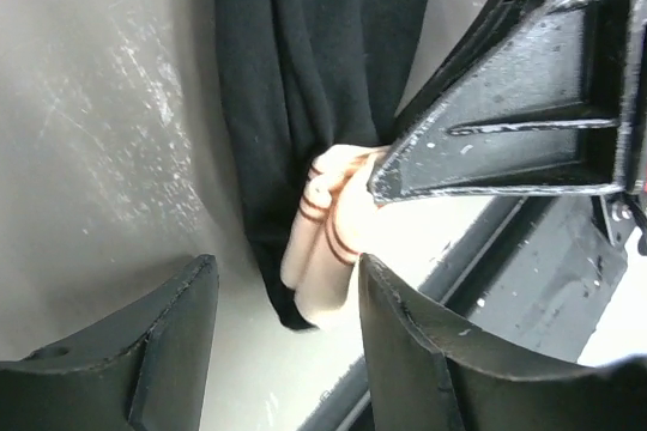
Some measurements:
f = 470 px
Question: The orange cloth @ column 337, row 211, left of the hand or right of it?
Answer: right

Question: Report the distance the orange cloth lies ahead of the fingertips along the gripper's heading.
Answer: 0.7 cm

